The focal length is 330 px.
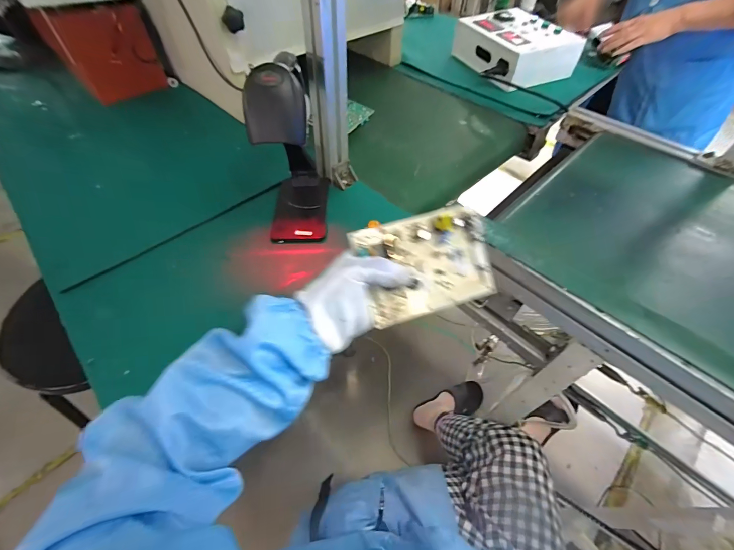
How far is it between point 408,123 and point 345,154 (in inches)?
8.46

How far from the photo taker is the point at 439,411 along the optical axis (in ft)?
3.052

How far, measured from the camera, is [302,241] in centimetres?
47.7

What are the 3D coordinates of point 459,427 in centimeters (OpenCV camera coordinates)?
(20.0, 32.9, 70.8)

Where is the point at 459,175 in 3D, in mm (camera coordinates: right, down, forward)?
(168, -181, 596)

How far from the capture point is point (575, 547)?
30.17 inches

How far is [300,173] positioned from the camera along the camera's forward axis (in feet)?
1.806

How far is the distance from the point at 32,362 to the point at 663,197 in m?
1.134

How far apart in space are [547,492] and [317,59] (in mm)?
730

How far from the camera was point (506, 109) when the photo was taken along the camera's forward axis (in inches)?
28.47

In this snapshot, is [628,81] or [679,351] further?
[628,81]

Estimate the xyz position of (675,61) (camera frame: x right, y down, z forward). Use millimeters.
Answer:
(726, -503, 770)

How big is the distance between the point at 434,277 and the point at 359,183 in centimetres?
28.5

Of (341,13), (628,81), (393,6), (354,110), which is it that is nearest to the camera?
(341,13)

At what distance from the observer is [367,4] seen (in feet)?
2.514

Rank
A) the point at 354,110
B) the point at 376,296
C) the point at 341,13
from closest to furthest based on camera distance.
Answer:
the point at 376,296 → the point at 341,13 → the point at 354,110

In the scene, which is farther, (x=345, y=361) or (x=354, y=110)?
(x=345, y=361)

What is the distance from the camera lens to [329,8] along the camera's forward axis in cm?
39.7

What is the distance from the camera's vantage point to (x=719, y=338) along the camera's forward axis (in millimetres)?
473

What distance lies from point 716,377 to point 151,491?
0.524 meters

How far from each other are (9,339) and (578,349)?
2.964ft

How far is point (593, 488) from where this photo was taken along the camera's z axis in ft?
3.226
